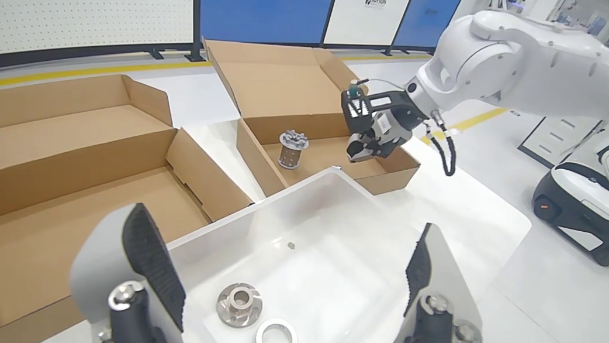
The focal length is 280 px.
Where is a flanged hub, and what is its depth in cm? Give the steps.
Position in the image: (238, 303)
Edge pixels: (232, 327), (246, 283)
Apparent size = sqrt((246 - 232)^2 + (327 - 283)^2) = 46 px
Physical size ≈ 5.5 cm
Depth = focal length * physical size / apparent size = 280 * 5.5 / 46 = 33.5 cm
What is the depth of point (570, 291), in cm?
125.5
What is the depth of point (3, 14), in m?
1.253
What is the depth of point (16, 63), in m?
1.425
